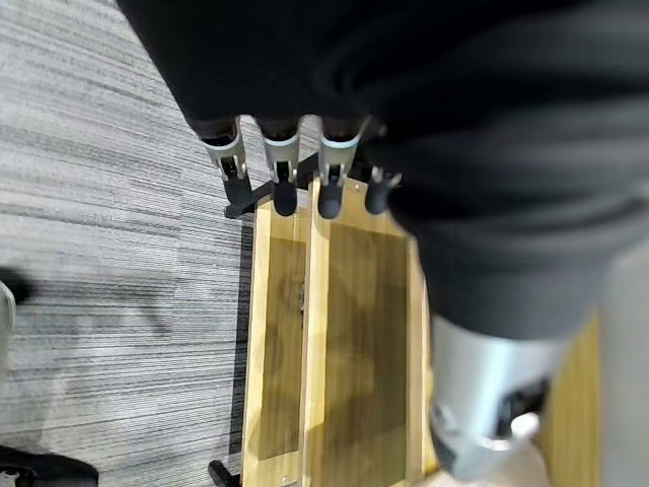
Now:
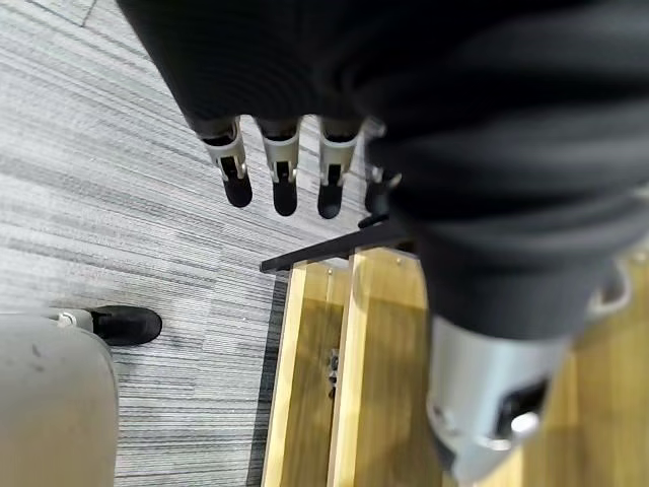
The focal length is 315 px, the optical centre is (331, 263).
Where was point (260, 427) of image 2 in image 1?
[240, 365]
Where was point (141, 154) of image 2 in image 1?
[78, 96]
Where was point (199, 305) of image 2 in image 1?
[165, 254]
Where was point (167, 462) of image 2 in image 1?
[152, 403]
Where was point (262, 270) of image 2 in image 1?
[227, 215]
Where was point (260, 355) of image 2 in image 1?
[234, 299]
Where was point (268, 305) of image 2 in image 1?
[237, 251]
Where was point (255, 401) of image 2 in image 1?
[233, 342]
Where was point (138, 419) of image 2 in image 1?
[118, 367]
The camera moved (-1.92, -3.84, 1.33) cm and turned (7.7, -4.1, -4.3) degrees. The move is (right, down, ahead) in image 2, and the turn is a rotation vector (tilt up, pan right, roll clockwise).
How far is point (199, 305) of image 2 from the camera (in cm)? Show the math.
Same point in image 1: (165, 254)
Lens distortion: small
With the camera's turn undone = (165, 254) rotated by (-7.7, 4.1, 4.3) degrees = (192, 285)
Parallax in y = 285 - 305 = -20 px
Pixels from centre = 285 - 263 = 22 px
Depth = (focal length * move down - pixels from centre * move ahead) / parallax = (315 * (-3.84) - 22 * 1.33) / (-20) = (-1209.6 - 29.26) / (-20) = -1238.86 / (-20) = 61.9 cm
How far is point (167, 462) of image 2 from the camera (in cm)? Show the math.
Same point in image 1: (152, 403)
Lens distortion: small
With the camera's turn undone = (152, 403) rotated by (-7.7, 4.1, 4.3) degrees = (158, 436)
Parallax in y = 436 - 462 = -26 px
Pixels from centre = 436 - 263 = 173 px
Depth = (focal length * move down - pixels from centre * move ahead) / parallax = (315 * (-3.84) - 173 * 1.33) / (-26) = (-1209.6 - 230.09) / (-26) = -1439.69 / (-26) = 55.4 cm
